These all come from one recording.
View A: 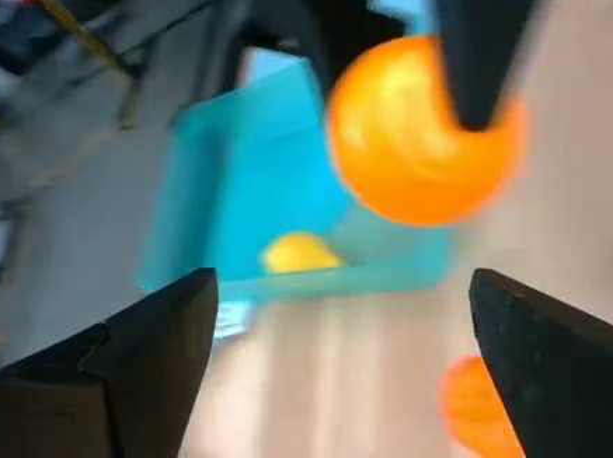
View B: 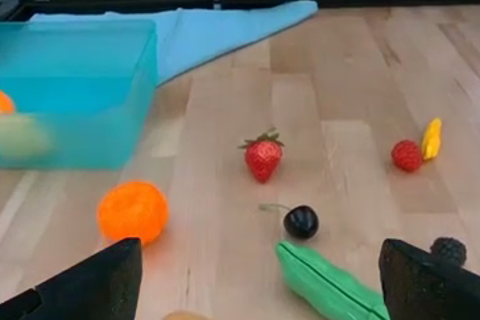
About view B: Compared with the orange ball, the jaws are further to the right in the image.
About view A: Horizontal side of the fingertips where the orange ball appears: right
